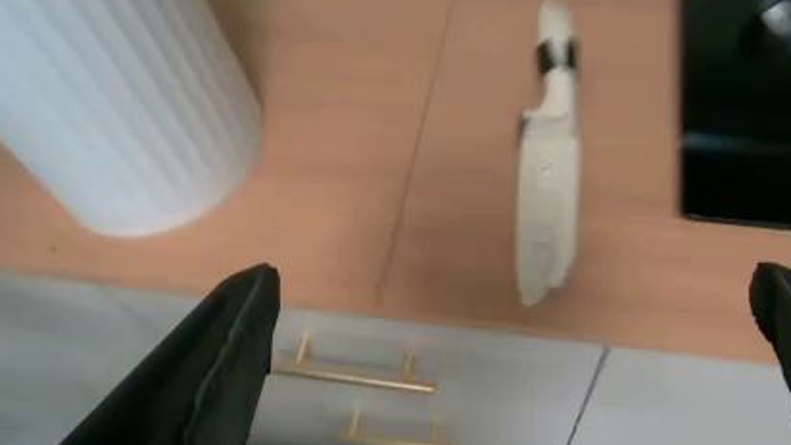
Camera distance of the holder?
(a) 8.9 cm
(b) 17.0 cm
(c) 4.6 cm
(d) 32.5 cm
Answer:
d
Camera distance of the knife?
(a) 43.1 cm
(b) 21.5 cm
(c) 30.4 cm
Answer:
a
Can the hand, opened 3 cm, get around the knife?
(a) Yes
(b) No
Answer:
b
